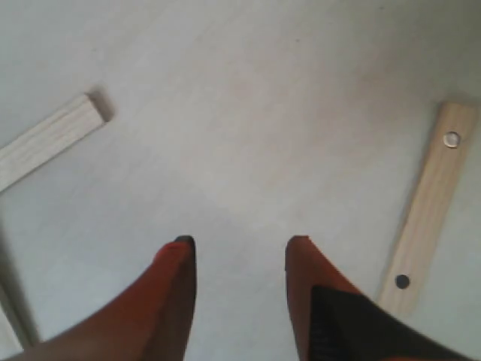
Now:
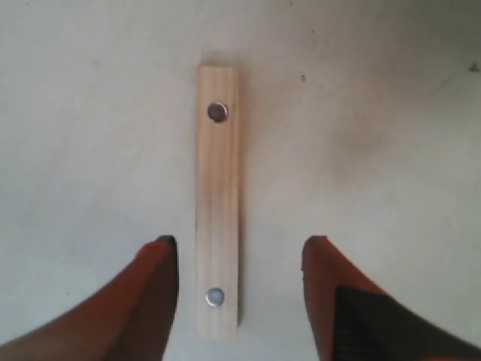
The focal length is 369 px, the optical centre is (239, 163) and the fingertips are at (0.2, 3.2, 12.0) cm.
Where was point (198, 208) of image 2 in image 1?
[411, 210]
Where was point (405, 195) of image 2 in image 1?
out of view
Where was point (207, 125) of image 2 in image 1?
[440, 148]
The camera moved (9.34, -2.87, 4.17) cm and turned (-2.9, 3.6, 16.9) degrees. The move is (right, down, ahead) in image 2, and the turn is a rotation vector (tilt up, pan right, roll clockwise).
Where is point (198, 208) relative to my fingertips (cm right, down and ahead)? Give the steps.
Match in image 1: (411, 210)
Lens distortion: small
Corrected for the turn = (411, 210) rotated by (2.9, -3.6, -16.9) degrees = (387, 143)
Parallax in x = 387 − 198 = 189 px
Pixels from centre = 387 − 239 = 148 px
Depth = (focal length × move right − pixels from centre × move ahead) / parallax = (369 × 9.34 − 148 × 4.17) / 189 = (3446.46 − 617.16) / 189 = 2829.3 / 189 = 15.0 cm
Right of the camera = (x − centre x) × depth / focal length = (198 − 239) × 15.0 / 369 = -1.7 cm
Down from the camera = (y − centre y) × depth / focal length = (208 − 163) × 15.0 / 369 = 1.8 cm
Offset = (right, down, depth) − fingertips = (-1.7, 1.8, 15.0) − (0.2, 3.2, 12.0) = (-1.9, -1.4, 3.0) cm
Is that point where the fingertips would close? no
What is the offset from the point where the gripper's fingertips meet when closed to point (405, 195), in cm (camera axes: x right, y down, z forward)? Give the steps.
Match in image 1: out of view, so can't triangulate
Depth by eye ≈ 15.9 cm
Right of the camera = (x − centre x) × depth / focal length = (405 − 239) × 15.9 / 369 = 7.2 cm
Down from the camera = (y − centre y) × depth / focal length = (195 − 163) × 15.9 / 369 = 1.4 cm
Offset = (right, down, depth) − fingertips = (7.2, 1.4, 15.9) − (0.2, 3.2, 12.0) = (7.0, -1.8, 3.9) cm
Is that point where the fingertips would close? no
